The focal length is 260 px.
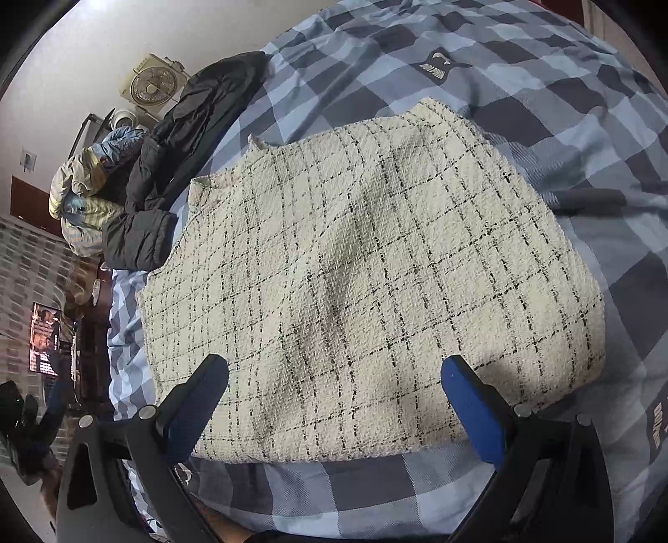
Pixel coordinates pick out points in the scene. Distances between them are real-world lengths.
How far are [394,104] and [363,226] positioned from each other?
18.0 cm

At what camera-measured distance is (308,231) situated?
0.672 ft

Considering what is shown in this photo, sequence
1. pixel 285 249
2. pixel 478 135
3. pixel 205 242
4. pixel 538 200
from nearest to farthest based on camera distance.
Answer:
pixel 538 200 < pixel 478 135 < pixel 285 249 < pixel 205 242

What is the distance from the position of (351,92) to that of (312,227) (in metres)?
0.225

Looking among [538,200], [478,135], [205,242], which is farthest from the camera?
[205,242]

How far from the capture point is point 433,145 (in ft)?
0.562

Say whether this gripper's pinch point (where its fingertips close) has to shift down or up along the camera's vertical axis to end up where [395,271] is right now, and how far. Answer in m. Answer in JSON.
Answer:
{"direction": "up", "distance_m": 0.045}

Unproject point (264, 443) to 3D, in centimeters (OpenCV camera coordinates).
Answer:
(-5.5, 12.5, 16.9)

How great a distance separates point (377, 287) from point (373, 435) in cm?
9.6

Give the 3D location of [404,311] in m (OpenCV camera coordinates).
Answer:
(0.043, 0.017, 0.154)

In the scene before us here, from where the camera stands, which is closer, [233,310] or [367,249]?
[367,249]

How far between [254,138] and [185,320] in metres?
0.248

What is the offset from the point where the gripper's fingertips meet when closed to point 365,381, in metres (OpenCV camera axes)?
(0.018, 0.026, 0.029)

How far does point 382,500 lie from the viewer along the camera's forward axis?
0.470 ft

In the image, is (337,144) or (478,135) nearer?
(478,135)

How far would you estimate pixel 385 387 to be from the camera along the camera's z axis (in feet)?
0.487

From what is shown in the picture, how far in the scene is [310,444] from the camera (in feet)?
0.507

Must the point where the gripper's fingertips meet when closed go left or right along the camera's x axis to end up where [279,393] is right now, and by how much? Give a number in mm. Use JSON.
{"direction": "left", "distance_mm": 43}

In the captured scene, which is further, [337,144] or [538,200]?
[337,144]

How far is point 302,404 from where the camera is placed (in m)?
0.170

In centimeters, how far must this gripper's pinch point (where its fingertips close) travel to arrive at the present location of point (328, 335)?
4.7

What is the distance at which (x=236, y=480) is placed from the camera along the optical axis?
0.206 m

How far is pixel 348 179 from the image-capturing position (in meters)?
0.197

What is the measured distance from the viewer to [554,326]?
93 millimetres

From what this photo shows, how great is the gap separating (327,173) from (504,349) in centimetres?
19.2

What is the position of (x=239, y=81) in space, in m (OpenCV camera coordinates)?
(-0.199, -0.422, 0.379)

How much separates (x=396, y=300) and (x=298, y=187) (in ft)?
0.465
